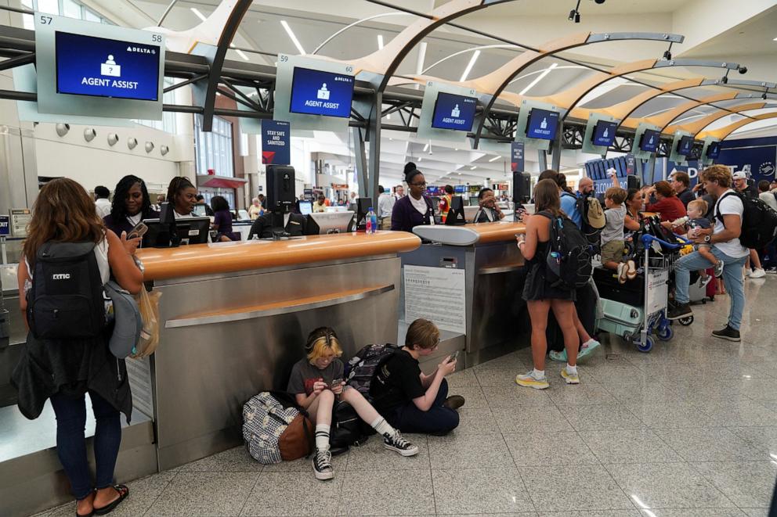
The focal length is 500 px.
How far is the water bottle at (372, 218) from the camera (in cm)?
426.2
